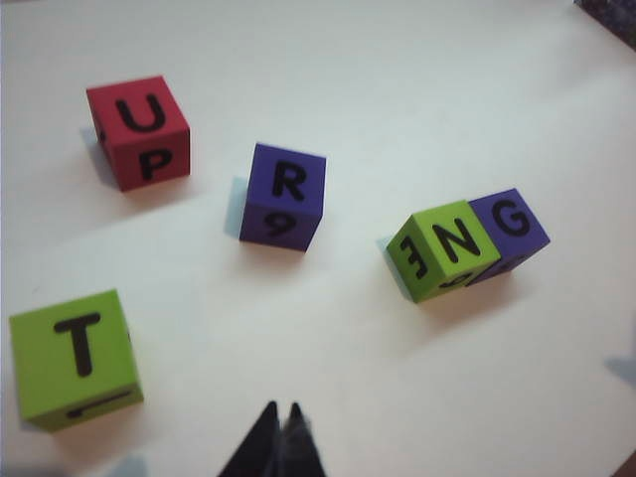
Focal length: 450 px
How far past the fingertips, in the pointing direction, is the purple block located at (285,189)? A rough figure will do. About 0.21 m
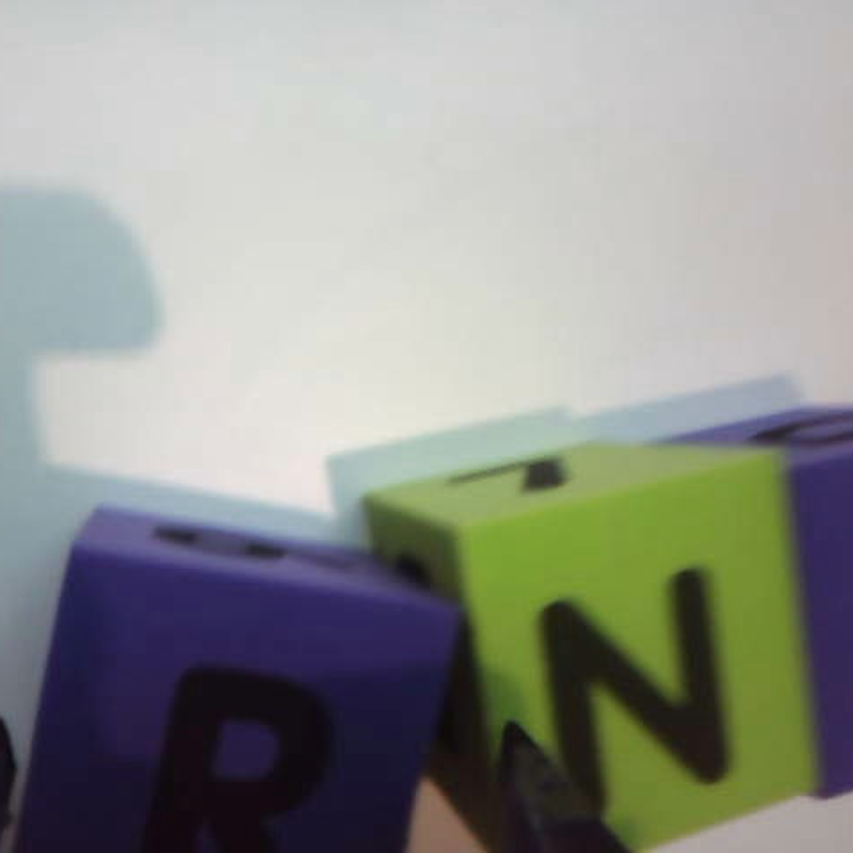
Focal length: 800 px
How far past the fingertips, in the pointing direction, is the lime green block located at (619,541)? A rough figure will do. About 0.02 m
